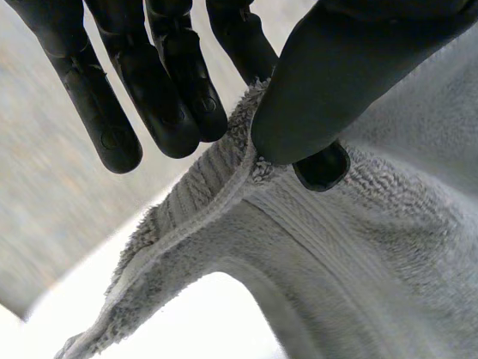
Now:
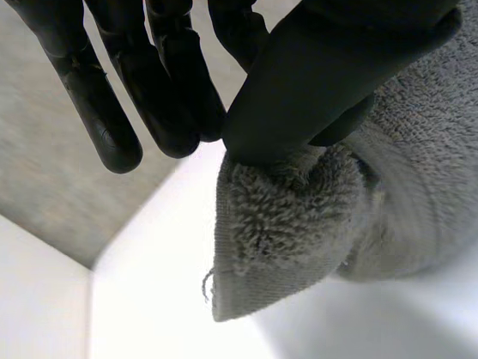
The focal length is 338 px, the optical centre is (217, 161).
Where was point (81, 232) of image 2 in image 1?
[19, 278]
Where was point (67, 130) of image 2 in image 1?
[25, 176]
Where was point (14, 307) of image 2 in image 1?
out of view
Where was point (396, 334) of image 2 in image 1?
out of view
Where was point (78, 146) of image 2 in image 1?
[33, 192]
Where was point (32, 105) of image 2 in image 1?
out of view
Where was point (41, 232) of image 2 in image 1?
out of view
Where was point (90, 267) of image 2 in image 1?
[21, 315]
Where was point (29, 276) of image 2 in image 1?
out of view
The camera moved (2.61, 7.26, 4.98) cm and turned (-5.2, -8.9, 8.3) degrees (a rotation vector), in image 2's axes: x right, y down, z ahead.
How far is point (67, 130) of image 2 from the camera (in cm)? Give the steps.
Same point in image 1: (25, 176)
Lens distortion: small
Without the rotation = (25, 176) rotated by (5.2, 8.9, -8.3) degrees = (91, 167)
Disparity in y = 167 - 130 = 37 px
Pixels from centre = 167 - 161 = 6 px
Depth = (focal length · move down - pixels from centre · move ahead) / disparity = (338 · 7.26 - 6 · 4.98) / 37 = (2453.88 - 29.88) / 37 = 2424 / 37 = 65.5 cm
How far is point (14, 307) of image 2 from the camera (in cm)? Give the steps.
Same point in image 1: out of view, so can't triangulate
Estimated depth ≈ 48.9 cm
